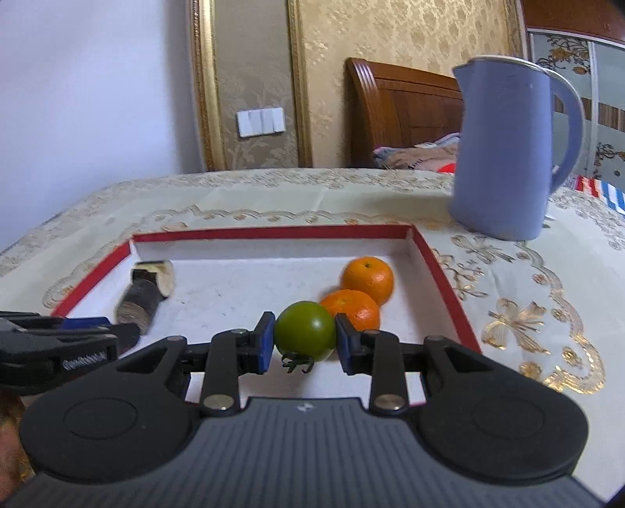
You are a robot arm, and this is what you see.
Between the green tomato at (305, 330) and the kettle at (504, 156), the one closer to the camera is the green tomato.
In this image, the depth of the surface at (521, 220) is roughly 291mm.
The estimated depth of the surface at (463, 289) from the camera is 232mm.
The range from the camera to the surface at (75, 165) is 733mm.
The surface at (330, 153) appears at a camera distance of 1184mm.
Seen from the camera, the surface at (197, 244) lies at a depth of 296mm.
